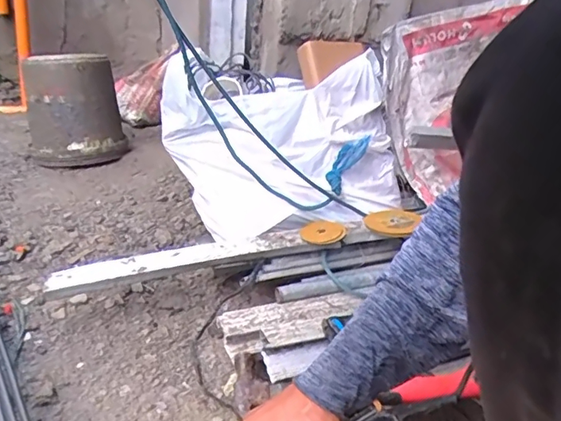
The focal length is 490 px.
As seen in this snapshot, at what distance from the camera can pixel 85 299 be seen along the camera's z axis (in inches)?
34.85

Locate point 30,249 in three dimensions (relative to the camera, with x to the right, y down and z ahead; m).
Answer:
(-0.511, 0.079, 1.009)

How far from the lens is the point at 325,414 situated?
16.98 inches

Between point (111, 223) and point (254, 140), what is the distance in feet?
1.496

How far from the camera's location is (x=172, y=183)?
1.368 m

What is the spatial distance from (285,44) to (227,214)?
1.154ft

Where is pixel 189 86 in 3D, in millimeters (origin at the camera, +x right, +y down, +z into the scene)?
(-164, -223, 889)

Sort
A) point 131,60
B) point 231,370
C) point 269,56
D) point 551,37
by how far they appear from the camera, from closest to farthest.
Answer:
point 551,37
point 231,370
point 269,56
point 131,60

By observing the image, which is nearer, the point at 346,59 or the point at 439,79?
the point at 346,59

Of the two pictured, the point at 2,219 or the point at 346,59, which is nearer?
the point at 346,59

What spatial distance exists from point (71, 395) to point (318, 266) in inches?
16.90

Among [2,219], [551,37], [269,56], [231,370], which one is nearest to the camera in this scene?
[551,37]

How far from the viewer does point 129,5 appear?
229.6 centimetres

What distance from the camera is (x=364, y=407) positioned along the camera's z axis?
1.584ft

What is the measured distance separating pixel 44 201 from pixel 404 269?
105.5 centimetres

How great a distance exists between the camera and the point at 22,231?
1.074 m

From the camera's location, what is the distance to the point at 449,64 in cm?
109.9

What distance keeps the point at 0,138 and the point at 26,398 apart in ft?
3.969

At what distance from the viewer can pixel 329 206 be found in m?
0.887

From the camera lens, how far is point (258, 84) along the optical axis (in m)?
0.981

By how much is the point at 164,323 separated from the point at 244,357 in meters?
0.236

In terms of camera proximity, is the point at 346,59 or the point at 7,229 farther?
the point at 7,229

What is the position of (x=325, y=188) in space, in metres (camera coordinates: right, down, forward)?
(0.083, -0.040, 0.909)
